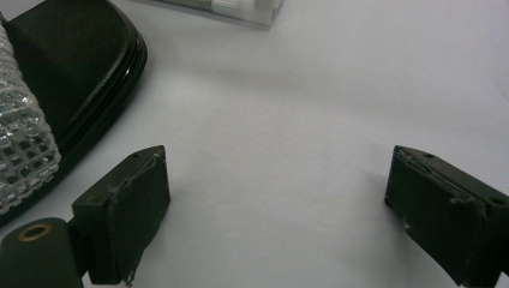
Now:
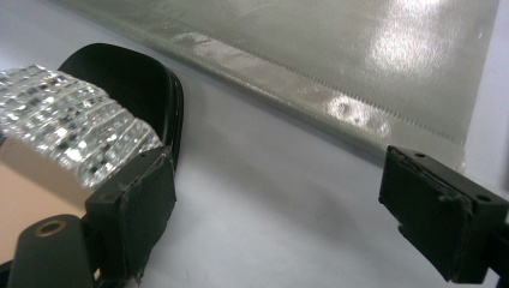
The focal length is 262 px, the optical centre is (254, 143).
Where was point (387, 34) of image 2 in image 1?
out of view
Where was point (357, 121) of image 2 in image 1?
out of view
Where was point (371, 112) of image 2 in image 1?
out of view
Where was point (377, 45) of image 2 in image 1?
out of view
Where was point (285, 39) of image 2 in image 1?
out of view
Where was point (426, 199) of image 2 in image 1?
on the gripper
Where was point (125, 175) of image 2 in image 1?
on the gripper
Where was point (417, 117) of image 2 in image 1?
out of view
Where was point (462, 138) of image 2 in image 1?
out of view
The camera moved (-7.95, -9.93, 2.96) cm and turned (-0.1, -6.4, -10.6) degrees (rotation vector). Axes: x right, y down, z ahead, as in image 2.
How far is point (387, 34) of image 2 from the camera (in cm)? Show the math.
Match in image 1: out of view, so can't triangulate
Depth by eye ~ 17.4 cm
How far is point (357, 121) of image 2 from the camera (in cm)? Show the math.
Match in image 1: out of view, so can't triangulate
Depth by eye ~ 14.2 cm
